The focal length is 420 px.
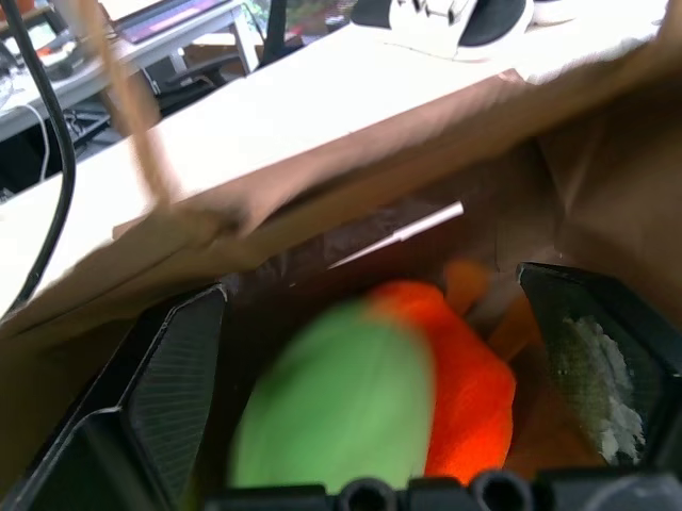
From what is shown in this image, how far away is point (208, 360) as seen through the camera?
0.080 metres

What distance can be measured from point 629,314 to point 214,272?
75mm

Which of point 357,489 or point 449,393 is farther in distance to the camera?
point 449,393

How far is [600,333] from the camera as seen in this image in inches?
2.84

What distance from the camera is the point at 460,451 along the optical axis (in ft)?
0.397

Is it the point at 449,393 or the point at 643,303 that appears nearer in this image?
the point at 643,303

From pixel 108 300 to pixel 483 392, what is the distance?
0.111 metres

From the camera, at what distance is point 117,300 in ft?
0.266

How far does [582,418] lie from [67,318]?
3.84 inches

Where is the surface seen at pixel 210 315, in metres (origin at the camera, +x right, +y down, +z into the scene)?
(-0.025, 0.012, 0.083)

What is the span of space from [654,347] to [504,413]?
2.97 inches

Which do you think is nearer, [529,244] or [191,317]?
[191,317]

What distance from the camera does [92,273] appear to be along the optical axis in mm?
75

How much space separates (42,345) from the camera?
0.250 ft

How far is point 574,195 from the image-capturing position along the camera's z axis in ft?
0.484

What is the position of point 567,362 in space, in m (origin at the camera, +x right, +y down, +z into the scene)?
(0.045, 0.021, 0.082)

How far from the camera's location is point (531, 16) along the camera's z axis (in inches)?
13.98

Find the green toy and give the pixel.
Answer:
(335, 410)
